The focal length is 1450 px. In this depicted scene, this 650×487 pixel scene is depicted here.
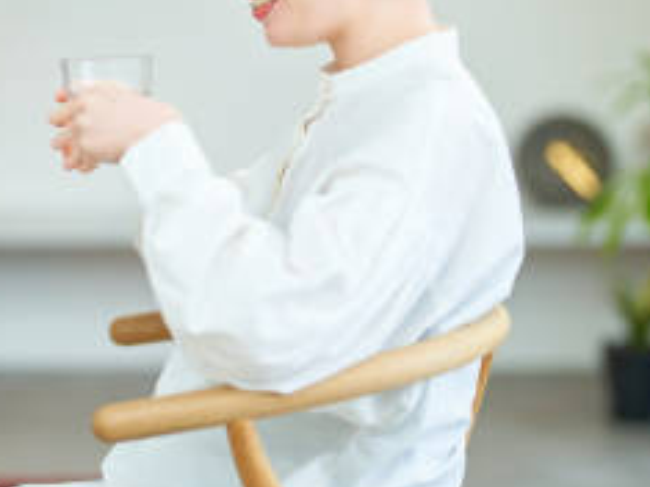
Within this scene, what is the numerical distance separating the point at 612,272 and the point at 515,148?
0.46m

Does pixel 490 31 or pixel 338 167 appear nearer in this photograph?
pixel 338 167

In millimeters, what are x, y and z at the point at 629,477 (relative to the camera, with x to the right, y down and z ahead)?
(674, 520, 3376)

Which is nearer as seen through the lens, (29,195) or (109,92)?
(109,92)

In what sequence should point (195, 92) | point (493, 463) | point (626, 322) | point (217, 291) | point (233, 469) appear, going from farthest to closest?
point (626, 322)
point (493, 463)
point (195, 92)
point (233, 469)
point (217, 291)

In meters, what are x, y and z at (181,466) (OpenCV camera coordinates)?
(-0.11, 0.16, 1.08)

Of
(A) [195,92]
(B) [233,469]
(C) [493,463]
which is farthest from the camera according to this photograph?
(C) [493,463]

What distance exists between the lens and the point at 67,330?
4.26 meters

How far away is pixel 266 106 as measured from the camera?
183cm

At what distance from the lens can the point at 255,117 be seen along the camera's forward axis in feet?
6.98

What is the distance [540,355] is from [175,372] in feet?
10.8

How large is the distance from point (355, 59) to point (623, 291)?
3.12 m

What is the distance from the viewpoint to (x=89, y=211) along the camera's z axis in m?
4.40

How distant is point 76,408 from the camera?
3.67m

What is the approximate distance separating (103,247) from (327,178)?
3359mm

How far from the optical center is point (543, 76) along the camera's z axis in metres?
4.37

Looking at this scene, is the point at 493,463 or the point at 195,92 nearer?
the point at 195,92

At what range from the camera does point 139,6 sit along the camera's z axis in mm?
2797

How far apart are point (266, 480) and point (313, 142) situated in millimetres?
236

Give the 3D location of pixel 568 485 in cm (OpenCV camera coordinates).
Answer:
(53, 53, 328)

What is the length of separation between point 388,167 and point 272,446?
9.8 inches

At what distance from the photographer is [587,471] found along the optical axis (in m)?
3.38

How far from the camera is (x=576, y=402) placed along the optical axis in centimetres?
390
